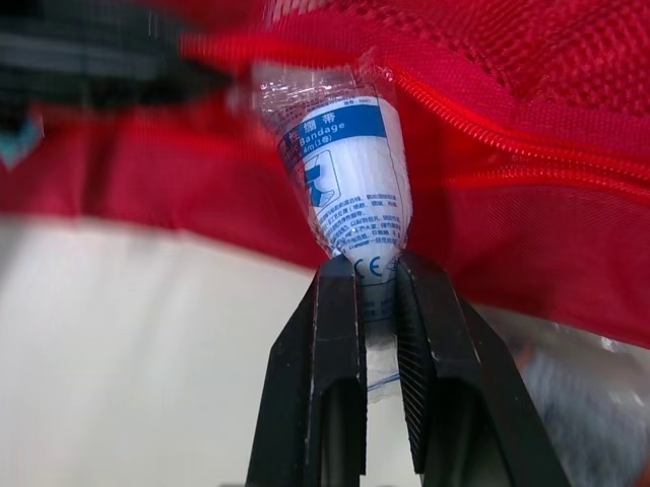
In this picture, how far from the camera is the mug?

I can't tell, because I don't see any mug.

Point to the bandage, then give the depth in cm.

(x=343, y=153), 9.7cm

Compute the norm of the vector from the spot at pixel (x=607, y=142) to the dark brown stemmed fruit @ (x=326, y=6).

The camera can't see the dark brown stemmed fruit from here.

